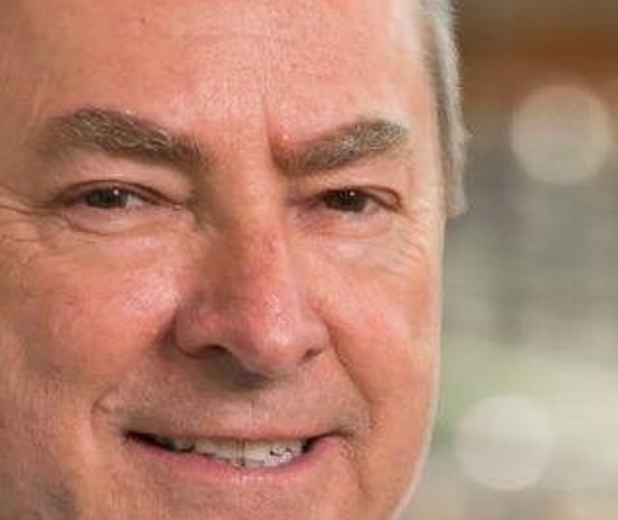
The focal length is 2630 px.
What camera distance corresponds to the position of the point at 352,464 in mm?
1442

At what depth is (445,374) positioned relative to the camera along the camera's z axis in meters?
7.10

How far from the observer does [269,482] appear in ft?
4.60

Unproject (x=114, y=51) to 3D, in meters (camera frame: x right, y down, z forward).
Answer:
(-0.10, -0.11, 1.39)

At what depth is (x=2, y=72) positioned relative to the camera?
4.66 ft

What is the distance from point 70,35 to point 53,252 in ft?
0.38

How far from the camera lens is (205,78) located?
1.38m

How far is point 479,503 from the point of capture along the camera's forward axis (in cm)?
500

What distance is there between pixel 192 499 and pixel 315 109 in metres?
0.22

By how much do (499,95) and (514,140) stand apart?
2.88m

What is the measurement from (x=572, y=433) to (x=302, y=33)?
5.22 metres

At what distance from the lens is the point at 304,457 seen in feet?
4.67

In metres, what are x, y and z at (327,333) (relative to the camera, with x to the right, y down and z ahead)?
(0.01, 0.04, 1.41)

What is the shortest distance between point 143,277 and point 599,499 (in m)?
3.72

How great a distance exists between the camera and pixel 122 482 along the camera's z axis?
1.38 m

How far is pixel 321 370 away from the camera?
1409 millimetres

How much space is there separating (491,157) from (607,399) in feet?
11.4

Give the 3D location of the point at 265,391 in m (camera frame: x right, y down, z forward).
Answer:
(-0.02, 0.07, 1.39)
